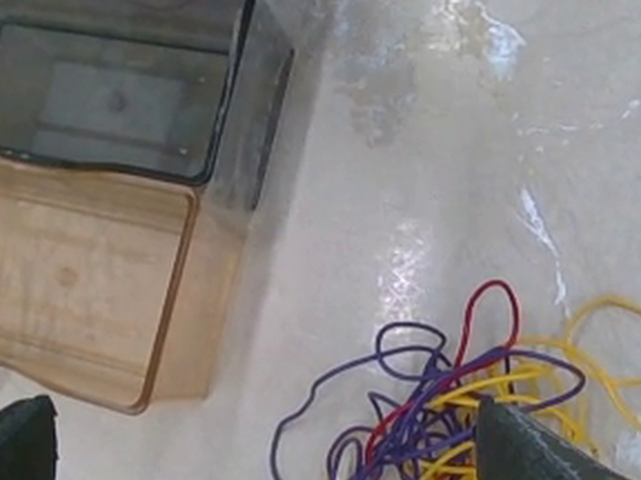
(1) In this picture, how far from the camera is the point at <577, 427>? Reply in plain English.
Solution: Estimated at 315 mm.
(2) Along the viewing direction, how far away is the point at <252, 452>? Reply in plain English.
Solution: Around 343 mm.
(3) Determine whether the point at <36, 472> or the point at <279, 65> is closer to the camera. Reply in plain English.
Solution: the point at <36, 472>
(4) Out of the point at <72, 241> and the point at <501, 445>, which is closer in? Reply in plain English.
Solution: The point at <501, 445>.
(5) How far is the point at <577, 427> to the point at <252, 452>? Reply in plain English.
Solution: It's about 125 mm.
